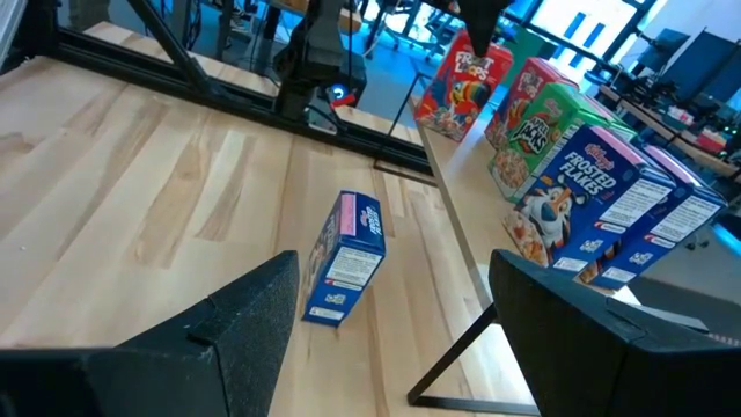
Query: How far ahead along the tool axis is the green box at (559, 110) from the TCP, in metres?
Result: 0.299 m
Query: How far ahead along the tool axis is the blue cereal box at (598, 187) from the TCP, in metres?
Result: 0.185 m
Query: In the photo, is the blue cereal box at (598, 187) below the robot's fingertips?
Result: No
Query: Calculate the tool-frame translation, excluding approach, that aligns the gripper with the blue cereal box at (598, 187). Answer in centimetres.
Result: Right 17.1 cm, down 3.4 cm
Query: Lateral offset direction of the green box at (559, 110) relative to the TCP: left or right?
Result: Right
